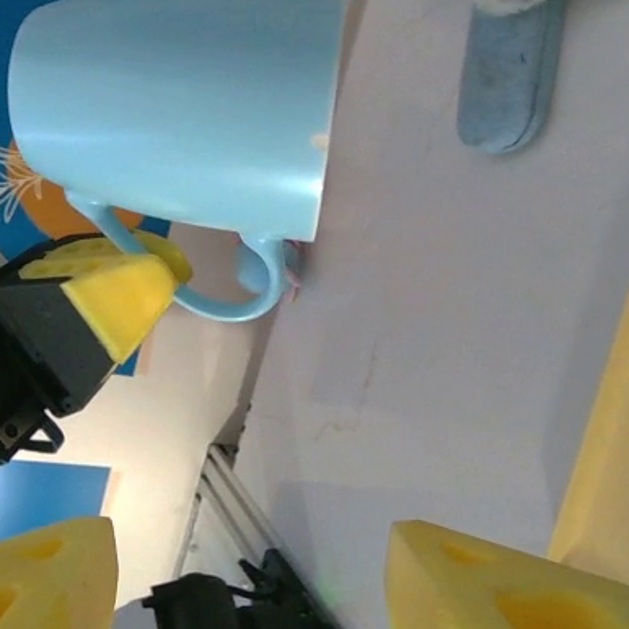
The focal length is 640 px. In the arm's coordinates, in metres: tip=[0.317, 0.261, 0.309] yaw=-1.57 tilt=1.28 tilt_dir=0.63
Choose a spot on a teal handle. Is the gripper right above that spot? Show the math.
Teal handle: pixel (230, 310)
Where the gripper would land: right of the image
Error right in the image ≈ -0.116 m
Error up in the image ≈ 0.095 m
Image right, in the arm's axes = (cos(yaw), sin(yaw)) = (cos(-1.57), sin(-1.57)) = (0.001, -1.000)
Image up, in the arm's axes = (-sin(yaw), cos(yaw)) = (1.000, 0.001)
Move = error right · image right + error up · image up = -0.116 · (0.001, -1.000) + 0.095 · (1.000, 0.001) = (0.095, 0.116) m
Goal = tip + move = (0.317, 0.261) + (0.095, 0.116) = (0.412, 0.377) m
Length of the move = √(0.095² + 0.116²) = 0.150 m
Lined up (within 0.02 m)? 0.150 ≥ 0.02, so no
